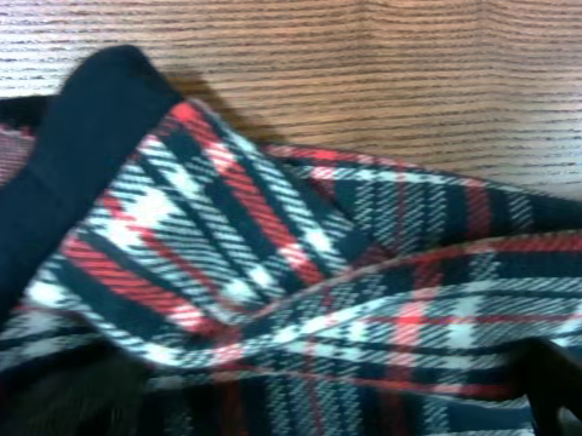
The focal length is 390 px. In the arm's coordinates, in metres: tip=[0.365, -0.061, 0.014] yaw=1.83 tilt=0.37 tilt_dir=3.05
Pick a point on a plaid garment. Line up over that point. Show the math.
Plaid garment: at (321, 282)
Where the gripper would land: (331, 348)
Error right in the image ~ -0.003 m
Error up in the image ~ 0.017 m
Image right, in the arm's axes = (cos(yaw), sin(yaw)) = (cos(1.83), sin(1.83)) = (-0.256, 0.967)
Image up, in the arm's axes = (-sin(yaw), cos(yaw)) = (-0.967, -0.256)
Move = error right * image right + error up * image up = -0.003 * (-0.256, 0.967) + 0.017 * (-0.967, -0.256) = (-0.016, -0.007) m
New position = tip + move = (0.365, -0.061) + (-0.016, -0.007) = (0.349, -0.068) m
Length of the move = sqrt((-0.016)**2 + (-0.007)**2) = 0.017 m
Lined up already (within 0.02 m)? 0.017 < 0.02, so yes
